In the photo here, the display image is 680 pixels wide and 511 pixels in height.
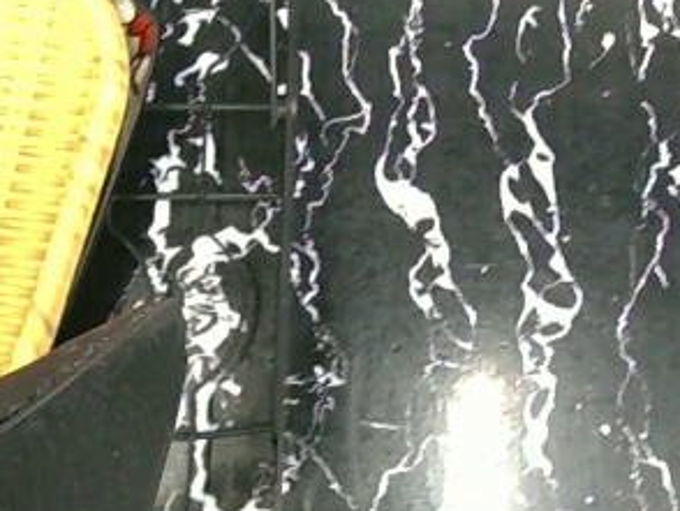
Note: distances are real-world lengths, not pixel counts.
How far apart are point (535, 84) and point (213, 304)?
6.69 inches

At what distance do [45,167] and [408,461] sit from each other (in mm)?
179

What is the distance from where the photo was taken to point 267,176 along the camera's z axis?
1.267 feet

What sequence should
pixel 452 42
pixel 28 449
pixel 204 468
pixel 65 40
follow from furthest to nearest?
1. pixel 452 42
2. pixel 204 468
3. pixel 65 40
4. pixel 28 449

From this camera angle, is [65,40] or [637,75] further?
[637,75]

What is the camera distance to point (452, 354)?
1.244 feet

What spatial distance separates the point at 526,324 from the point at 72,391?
29.5cm

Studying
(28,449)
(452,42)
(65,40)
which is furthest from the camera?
(452,42)

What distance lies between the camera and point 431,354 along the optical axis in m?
0.379

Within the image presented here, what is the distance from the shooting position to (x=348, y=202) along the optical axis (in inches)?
15.21

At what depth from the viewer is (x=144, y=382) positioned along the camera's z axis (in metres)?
0.132

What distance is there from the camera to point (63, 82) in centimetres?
33.0

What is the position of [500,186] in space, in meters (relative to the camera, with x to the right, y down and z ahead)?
(0.071, -0.030, 0.390)

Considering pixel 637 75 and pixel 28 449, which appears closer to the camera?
pixel 28 449

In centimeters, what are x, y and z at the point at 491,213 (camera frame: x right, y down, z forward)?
(6.6, -1.8, 38.9)

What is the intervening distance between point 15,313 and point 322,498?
0.451 feet

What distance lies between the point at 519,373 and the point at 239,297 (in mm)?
121

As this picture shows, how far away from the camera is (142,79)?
13.12 inches

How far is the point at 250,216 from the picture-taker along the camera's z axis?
38.3cm

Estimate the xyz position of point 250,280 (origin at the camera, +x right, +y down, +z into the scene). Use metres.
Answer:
(-0.035, 0.010, 0.380)

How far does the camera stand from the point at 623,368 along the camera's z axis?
382 mm

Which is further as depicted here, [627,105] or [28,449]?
[627,105]

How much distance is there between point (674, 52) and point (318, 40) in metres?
0.166
